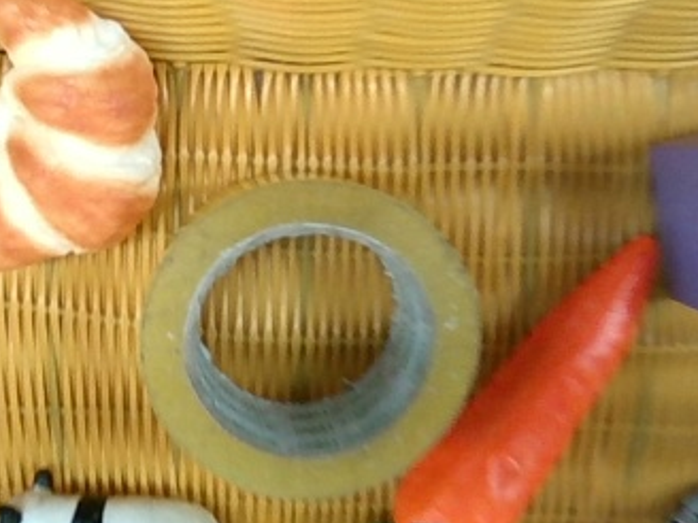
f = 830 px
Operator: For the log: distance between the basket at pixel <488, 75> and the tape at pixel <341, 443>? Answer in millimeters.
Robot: approx. 146 mm
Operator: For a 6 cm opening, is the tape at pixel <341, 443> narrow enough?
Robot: no
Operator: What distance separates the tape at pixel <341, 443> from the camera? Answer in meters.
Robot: approx. 0.290 m
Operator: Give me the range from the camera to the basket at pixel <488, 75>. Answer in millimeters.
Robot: approx. 306 mm
